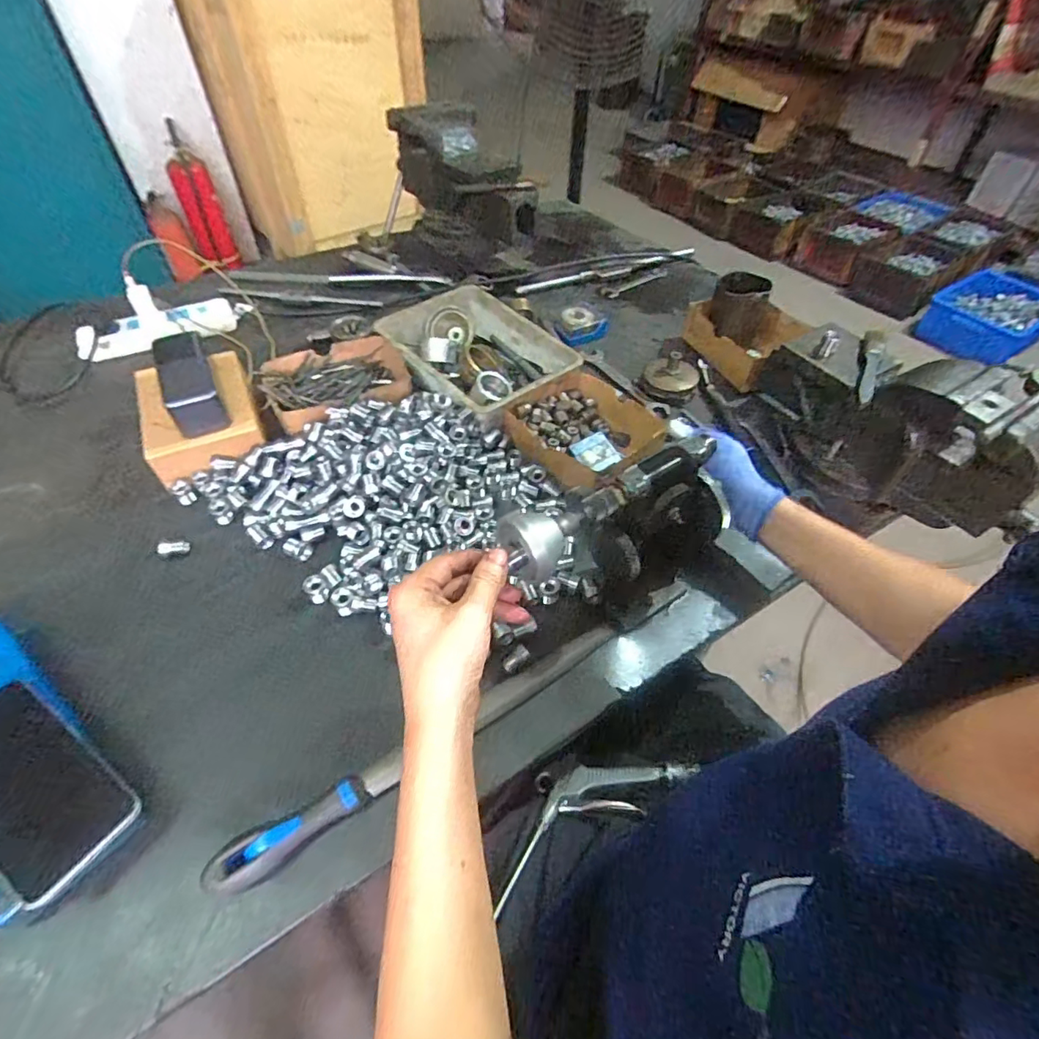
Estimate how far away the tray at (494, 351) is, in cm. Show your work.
Edge pixels: (375, 324), (581, 363)
True span ≈ 28.3 cm
Span in pixels = √((581 - 375)² + (363 - 324)²) = 210 px
Focal length ≈ 540 px
Depth = focal length × true span / span in pixels = 540 × 28.3 / 210 = 72.8 cm
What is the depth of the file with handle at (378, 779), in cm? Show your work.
Edge pixels: (206, 889), (602, 626)
True span ≈ 38.8 cm
Span in pixels = √((602 - 206)² + (889 - 626)²) = 475 px
Depth = focal length × true span / span in pixels = 540 × 38.8 / 475 = 44.1 cm
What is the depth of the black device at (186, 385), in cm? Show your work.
Edge pixels: (170, 335), (206, 435)
True span ≈ 12.2 cm
Span in pixels = √((206 - 170)² + (435 - 335)²) = 106 px
Depth = focal length × true span / span in pixels = 540 × 12.2 / 106 = 62.2 cm
